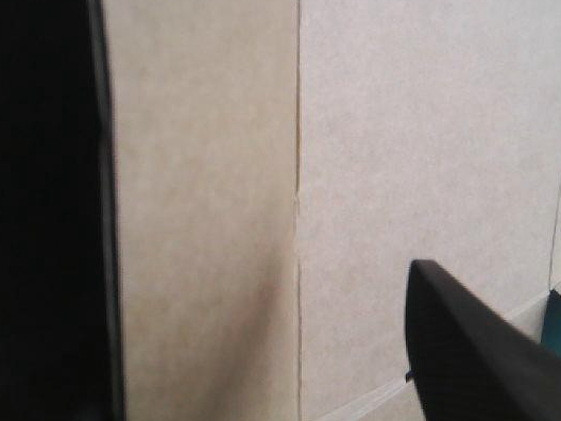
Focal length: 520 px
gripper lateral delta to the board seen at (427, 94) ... 5 centimetres right
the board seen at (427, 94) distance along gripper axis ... 10 centimetres
